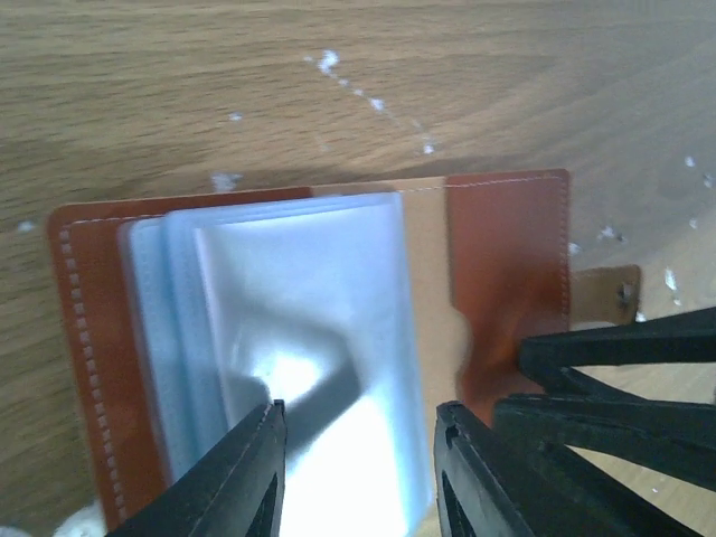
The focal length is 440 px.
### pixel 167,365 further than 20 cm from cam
No

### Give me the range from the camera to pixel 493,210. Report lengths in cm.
About 14.9 cm

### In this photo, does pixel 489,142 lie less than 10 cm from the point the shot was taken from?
No

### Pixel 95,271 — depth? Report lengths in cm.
About 9.0 cm

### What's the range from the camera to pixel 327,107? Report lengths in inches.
About 4.7 in

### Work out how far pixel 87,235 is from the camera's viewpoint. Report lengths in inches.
About 3.5 in

